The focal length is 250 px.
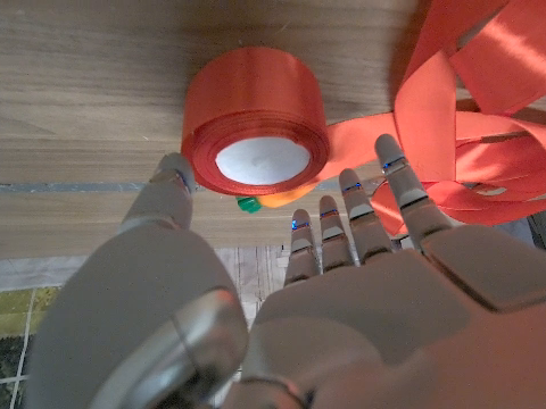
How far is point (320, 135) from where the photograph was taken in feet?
0.459

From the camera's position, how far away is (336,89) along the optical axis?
0.166 meters

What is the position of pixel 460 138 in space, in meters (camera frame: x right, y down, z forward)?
(0.158, -0.051, 0.206)

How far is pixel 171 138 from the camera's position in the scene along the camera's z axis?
0.654 ft

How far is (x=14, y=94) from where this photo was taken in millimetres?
156

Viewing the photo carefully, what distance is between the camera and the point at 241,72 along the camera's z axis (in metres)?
0.132

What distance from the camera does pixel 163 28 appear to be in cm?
12.7

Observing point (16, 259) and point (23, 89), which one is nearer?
point (23, 89)

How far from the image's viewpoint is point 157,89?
0.518ft

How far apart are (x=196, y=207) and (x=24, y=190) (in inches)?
6.14

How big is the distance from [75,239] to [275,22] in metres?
0.416

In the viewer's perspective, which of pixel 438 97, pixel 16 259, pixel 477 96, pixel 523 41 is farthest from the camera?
pixel 16 259

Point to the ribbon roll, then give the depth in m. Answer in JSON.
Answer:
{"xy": [255, 118], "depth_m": 0.124}

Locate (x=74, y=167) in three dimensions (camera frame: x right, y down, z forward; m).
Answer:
(-0.167, -0.028, 0.225)

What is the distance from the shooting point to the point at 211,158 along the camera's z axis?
14.9 cm

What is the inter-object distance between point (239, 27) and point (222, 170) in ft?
0.238

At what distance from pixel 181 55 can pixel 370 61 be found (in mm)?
107

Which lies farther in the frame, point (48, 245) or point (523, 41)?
point (48, 245)
